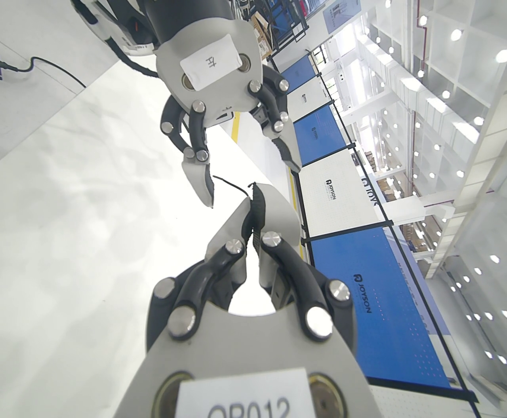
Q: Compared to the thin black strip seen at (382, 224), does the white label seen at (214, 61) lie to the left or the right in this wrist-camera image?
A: left
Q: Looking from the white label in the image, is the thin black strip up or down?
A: down
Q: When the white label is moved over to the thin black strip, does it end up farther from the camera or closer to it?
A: farther
